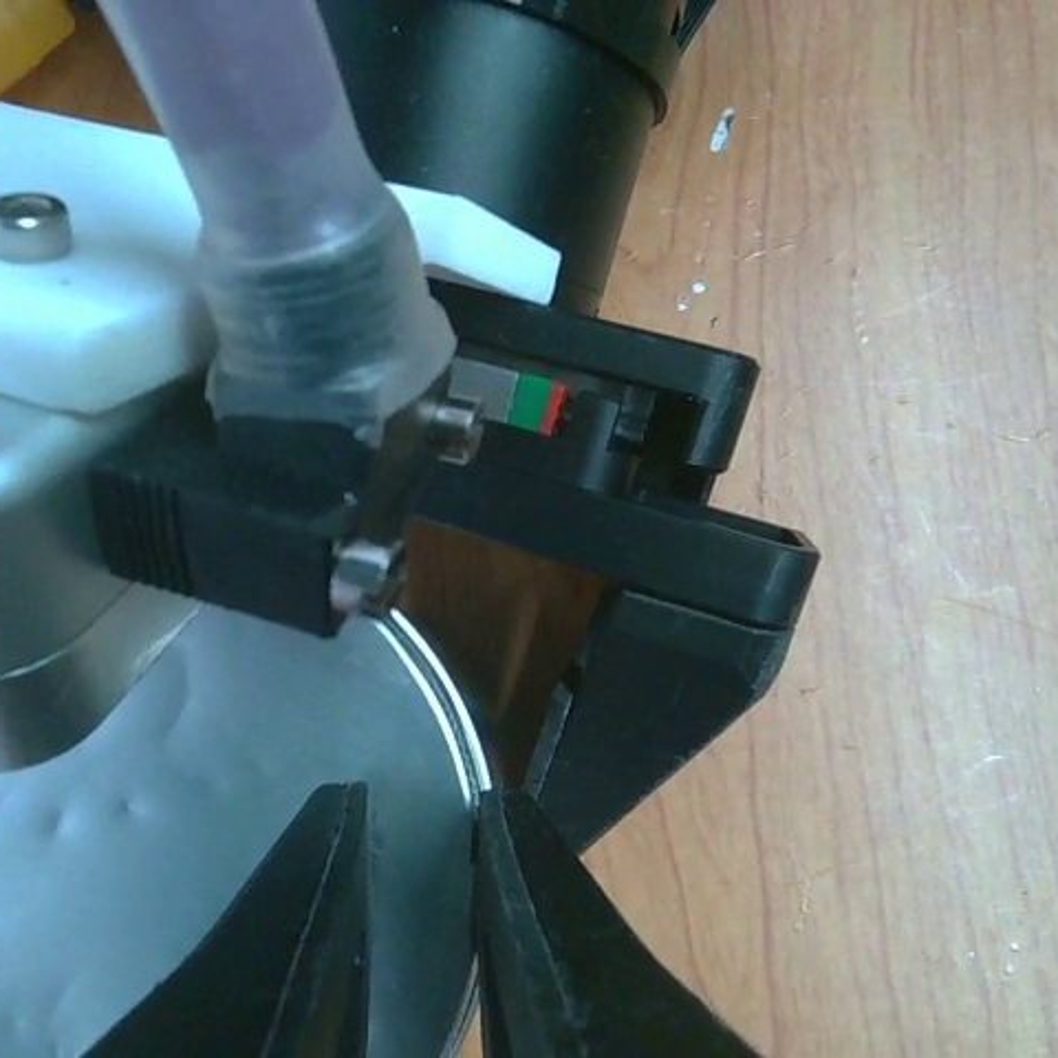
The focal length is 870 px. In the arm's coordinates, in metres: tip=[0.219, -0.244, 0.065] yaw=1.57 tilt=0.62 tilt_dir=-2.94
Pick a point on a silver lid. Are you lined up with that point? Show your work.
Silver lid: at (120, 882)
Spot straight below the gripper: (427, 842)
Offset right in the picture ≈ -0.036 m
Offset up in the picture ≈ -0.005 m
Picture right, in the arm's axes = (cos(yaw), sin(yaw)) = (cos(1.57), sin(1.57)) = (0.001, 1.000)
Picture up, in the arm's axes = (-sin(yaw), cos(yaw)) = (-1.000, 0.001)
Move = offset right · picture right + offset up · picture up = -0.036 · (0.001, 1.000) + (-0.005) · (-1.000, 0.001) = (0.005, -0.036) m
Target = tip + move = (0.219, -0.244) + (0.005, -0.036) = (0.224, -0.280) m
Length of the move = √(0.005² + (-0.036)²) = 0.036 m
Lined up (within 0.02 m)? 0.036 ≥ 0.02, so no
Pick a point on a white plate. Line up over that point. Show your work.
White plate: at (164, 849)
Spot straight below the gripper: (427, 842)
Offset right in the picture ≈ -0.031 m
Offset up in the picture ≈ -0.002 m
Picture right, in the arm's axes = (cos(yaw), sin(yaw)) = (cos(1.57), sin(1.57)) = (0.001, 1.000)
Picture up, in the arm's axes = (-sin(yaw), cos(yaw)) = (-1.000, 0.001)
Move = offset right · picture right + offset up · picture up = -0.031 · (0.001, 1.000) + (-0.002) · (-1.000, 0.001) = (0.002, -0.031) m
Target = tip + move = (0.219, -0.244) + (0.002, -0.031) = (0.221, -0.275) m
Length of the move = √(0.002² + (-0.031)²) = 0.031 m
Lined up before moving (within 0.02 m)? 0.031 ≥ 0.02, so no
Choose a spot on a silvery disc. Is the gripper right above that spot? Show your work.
Silvery disc: at (54, 882)
Spot straight below the gripper: (427, 842)
Offset right in the picture ≈ -0.045 m
Offset up in the picture ≈ -0.006 m
Picture right, in the arm's axes = (cos(yaw), sin(yaw)) = (cos(1.57), sin(1.57)) = (0.001, 1.000)
Picture up, in the arm's axes = (-sin(yaw), cos(yaw)) = (-1.000, 0.001)
Move = offset right · picture right + offset up · picture up = -0.045 · (0.001, 1.000) + (-0.006) · (-1.000, 0.001) = (0.006, -0.045) m
Target = tip + move = (0.219, -0.244) + (0.006, -0.045) = (0.225, -0.289) m
Length of the move = √(0.006² + (-0.045)²) = 0.045 m
Lined up (within 0.02 m)? 0.045 ≥ 0.02, so no
